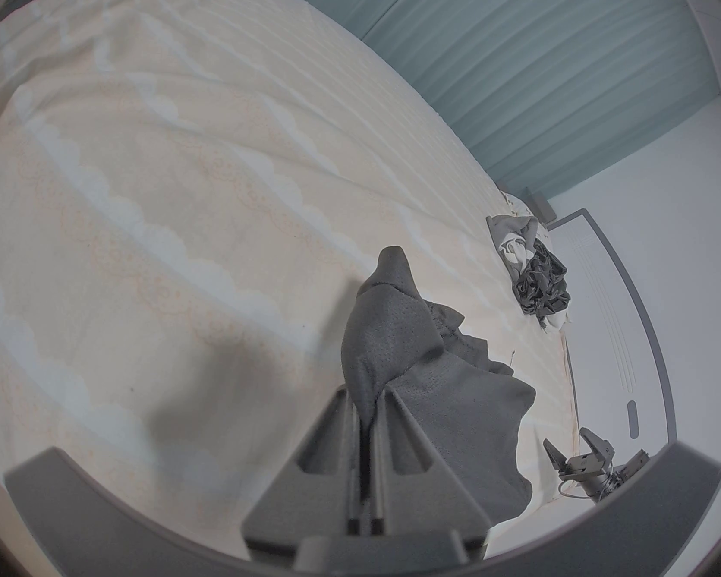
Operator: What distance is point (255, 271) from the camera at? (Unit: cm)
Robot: Roughly 11.3 cm.
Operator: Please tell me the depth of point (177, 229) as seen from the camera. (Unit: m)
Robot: The depth is 0.090 m.
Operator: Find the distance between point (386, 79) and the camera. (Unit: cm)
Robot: That's 52.9 cm.
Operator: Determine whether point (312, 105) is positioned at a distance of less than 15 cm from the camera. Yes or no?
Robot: no
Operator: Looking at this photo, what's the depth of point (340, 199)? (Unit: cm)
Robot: 17.0 cm from the camera.
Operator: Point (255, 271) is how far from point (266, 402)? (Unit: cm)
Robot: approx 6.6 cm
